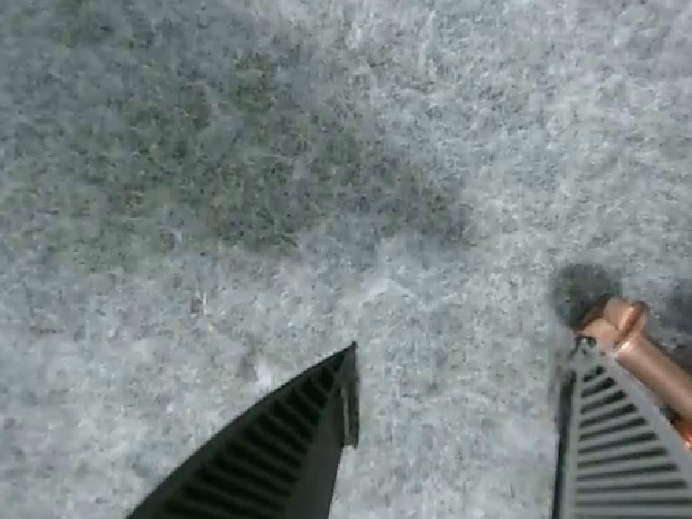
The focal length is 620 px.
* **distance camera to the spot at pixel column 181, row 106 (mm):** 155
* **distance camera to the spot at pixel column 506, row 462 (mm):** 156
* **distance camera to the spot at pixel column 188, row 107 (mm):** 154
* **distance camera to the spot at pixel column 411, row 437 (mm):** 156
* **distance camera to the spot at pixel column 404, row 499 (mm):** 157
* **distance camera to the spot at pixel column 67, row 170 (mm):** 156
